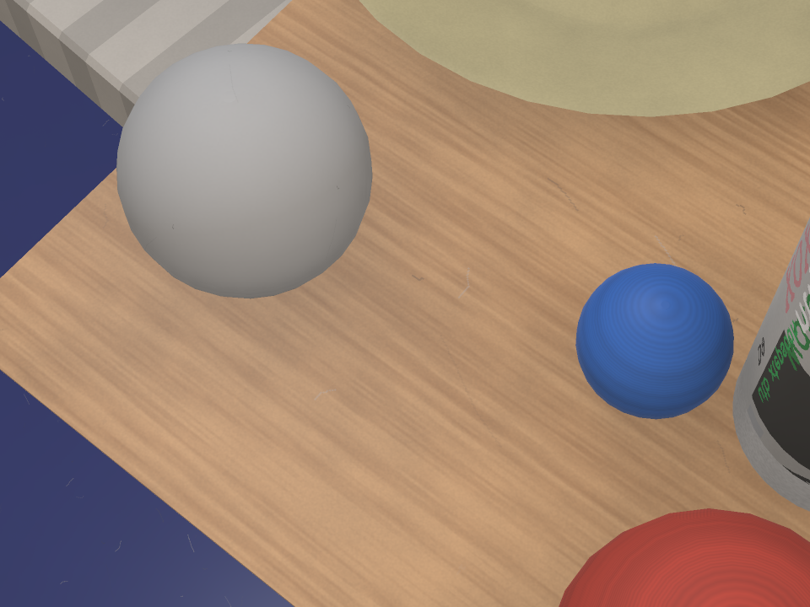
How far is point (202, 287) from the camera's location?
365mm

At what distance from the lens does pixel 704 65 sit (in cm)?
41.1

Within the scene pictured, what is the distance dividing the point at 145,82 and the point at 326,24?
5.8cm

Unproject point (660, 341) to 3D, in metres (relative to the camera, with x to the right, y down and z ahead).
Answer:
(0.062, 0.009, 0.342)

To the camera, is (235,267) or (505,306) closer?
(235,267)

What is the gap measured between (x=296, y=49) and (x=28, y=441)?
880 mm

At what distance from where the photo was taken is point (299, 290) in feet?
1.29

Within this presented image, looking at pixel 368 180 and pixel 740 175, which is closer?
pixel 368 180

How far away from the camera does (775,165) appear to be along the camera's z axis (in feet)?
1.34

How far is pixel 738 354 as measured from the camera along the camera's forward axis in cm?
38.2

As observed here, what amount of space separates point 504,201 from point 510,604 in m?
0.12

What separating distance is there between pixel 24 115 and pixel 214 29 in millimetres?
1016

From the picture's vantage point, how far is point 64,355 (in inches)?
15.20

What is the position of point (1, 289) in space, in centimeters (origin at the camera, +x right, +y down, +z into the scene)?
(-11.3, -0.4, 39.6)

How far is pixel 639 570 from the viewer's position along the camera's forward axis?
11.54 inches

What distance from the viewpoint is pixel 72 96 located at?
1408 mm

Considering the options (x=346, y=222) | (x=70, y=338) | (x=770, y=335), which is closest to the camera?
(x=770, y=335)

